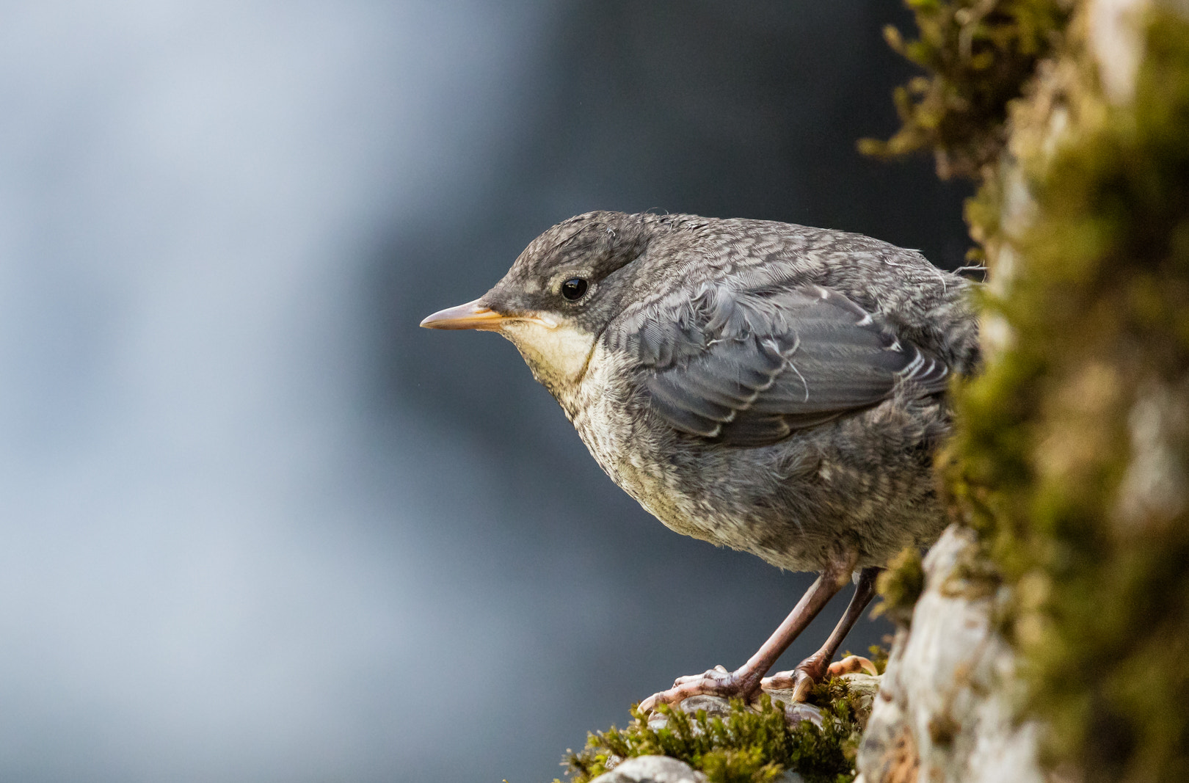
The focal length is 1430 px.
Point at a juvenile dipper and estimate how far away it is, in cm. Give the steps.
Position in the image: (749, 392)
Endpoints: (540, 235), (939, 530)
Span in pixels = √((939 - 540)² + (530 - 235)²) = 496 px
Physical span ≈ 10.0 cm
Distance = focal length × physical span / span in pixels = 1430 × 10.0 / 496 = 28.8 cm
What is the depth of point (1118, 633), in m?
0.164
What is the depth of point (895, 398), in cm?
26.7
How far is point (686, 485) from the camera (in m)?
0.290
